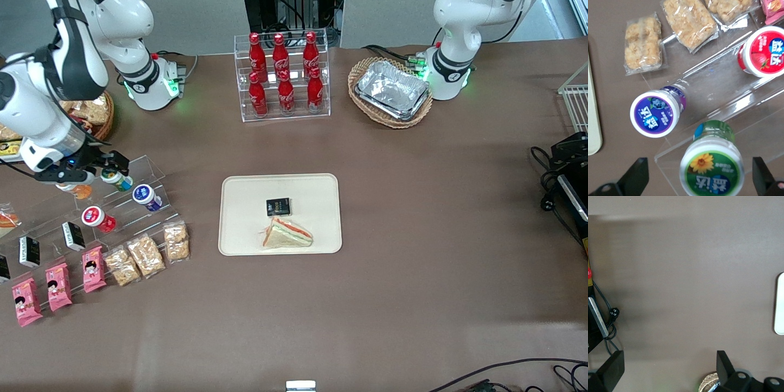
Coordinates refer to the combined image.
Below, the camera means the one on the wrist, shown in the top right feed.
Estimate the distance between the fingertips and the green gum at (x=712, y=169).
0.013 m
